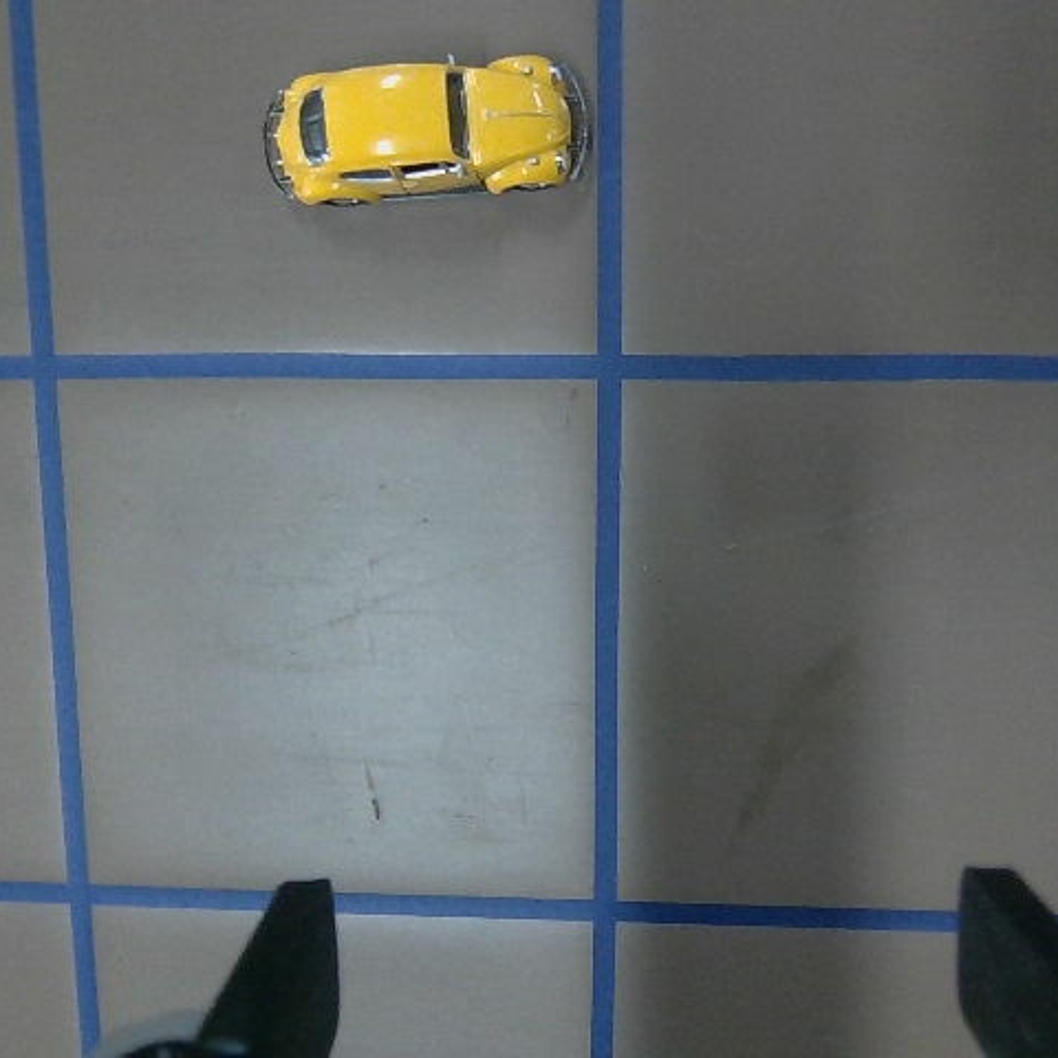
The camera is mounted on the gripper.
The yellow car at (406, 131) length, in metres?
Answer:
0.130
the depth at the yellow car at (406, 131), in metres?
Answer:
0.379
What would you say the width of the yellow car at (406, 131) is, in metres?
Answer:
0.047
